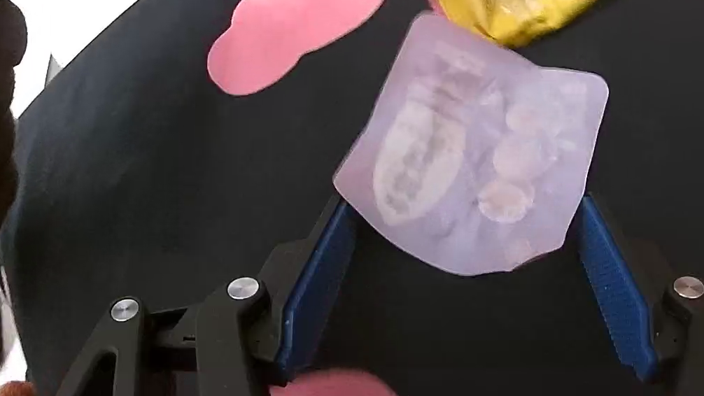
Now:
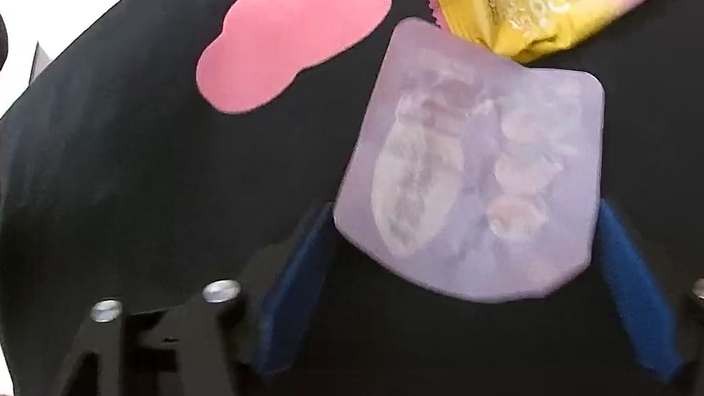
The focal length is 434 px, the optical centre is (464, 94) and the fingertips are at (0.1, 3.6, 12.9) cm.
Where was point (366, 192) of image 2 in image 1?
[369, 164]
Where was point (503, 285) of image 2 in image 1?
[482, 262]
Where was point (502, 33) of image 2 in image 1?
[496, 18]
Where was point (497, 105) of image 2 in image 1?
[505, 98]
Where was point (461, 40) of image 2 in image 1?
[464, 30]
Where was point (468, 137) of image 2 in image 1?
[472, 125]
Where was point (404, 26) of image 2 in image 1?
[420, 20]
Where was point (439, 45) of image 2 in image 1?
[453, 39]
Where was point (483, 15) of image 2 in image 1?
[477, 3]
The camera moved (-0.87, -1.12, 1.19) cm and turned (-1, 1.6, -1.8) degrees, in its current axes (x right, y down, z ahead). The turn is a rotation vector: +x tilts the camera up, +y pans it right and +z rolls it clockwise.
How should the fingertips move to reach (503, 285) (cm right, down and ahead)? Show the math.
Same point in image 1: (482, 262)
Lens distortion: too large to triangulate
Depth ≈ 11.1 cm
Right of the camera ≈ 1.1 cm
Down from the camera ≈ 5.2 cm
Offset = (right, down, depth) - fingertips = (1.1, 5.2, 11.1) - (0.1, 3.6, 12.9) = (1.0, 1.6, -1.8) cm
Would closing now pinch that exact spot? maybe
